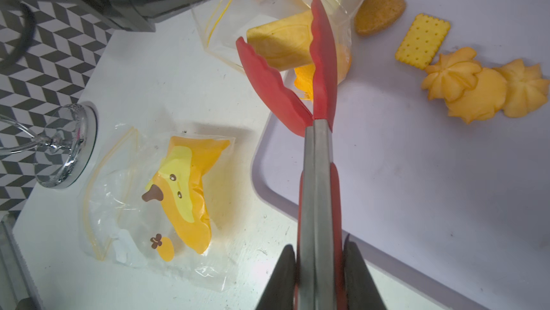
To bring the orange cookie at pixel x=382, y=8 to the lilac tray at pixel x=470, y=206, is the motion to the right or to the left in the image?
Right
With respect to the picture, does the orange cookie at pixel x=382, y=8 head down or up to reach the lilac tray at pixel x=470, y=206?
Down
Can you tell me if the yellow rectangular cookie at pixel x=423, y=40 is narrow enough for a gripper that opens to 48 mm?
Yes
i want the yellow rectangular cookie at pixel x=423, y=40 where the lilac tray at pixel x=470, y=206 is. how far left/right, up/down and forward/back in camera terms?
Right: 17 mm; down: 134 mm; back: 35 mm
